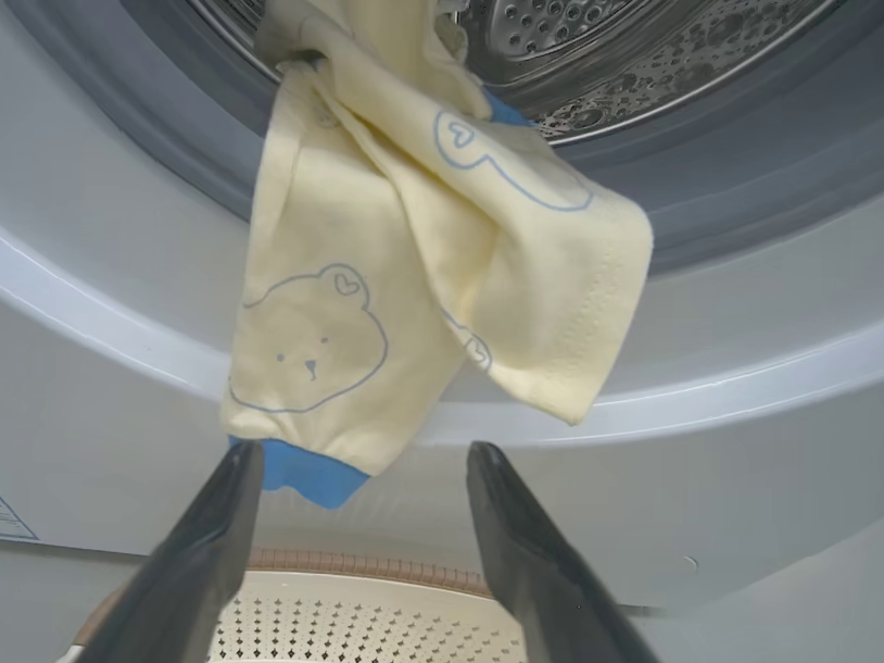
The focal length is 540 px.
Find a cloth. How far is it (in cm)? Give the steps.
Location: (449, 253)
Opposite edges: (251, 223), (648, 263)
Size in pixels = sqrt((648 - 251)**2 + (263 - 223)**2) = 399 px
Physical size ~ 11.8 cm
Depth = focal length * physical size / size in pixels = 540 * 11.8 / 399 = 16.0 cm
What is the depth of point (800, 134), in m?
0.17
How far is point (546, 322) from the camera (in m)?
0.16
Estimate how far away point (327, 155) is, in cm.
15.1
